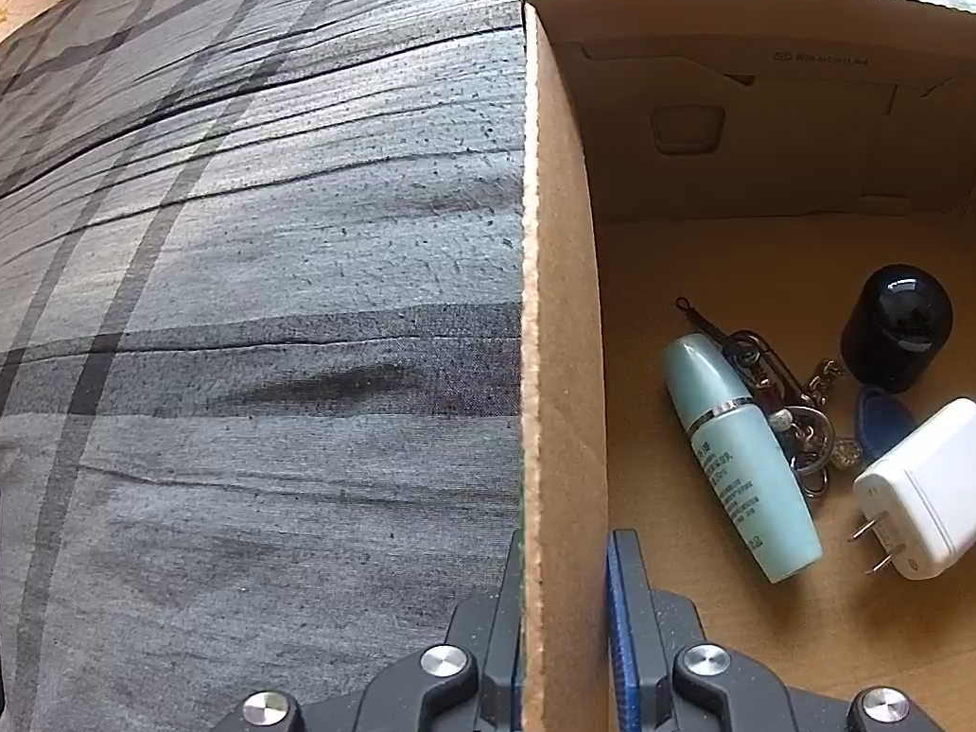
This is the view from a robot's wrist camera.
1. If a hook dragged the pale teal tube horizontally until it lined up with the picture's centre, would it move right or left?
left
2. To tow the pale teal tube further from the centre of the photo, which side of it should the rope be tied to, right or left?
right
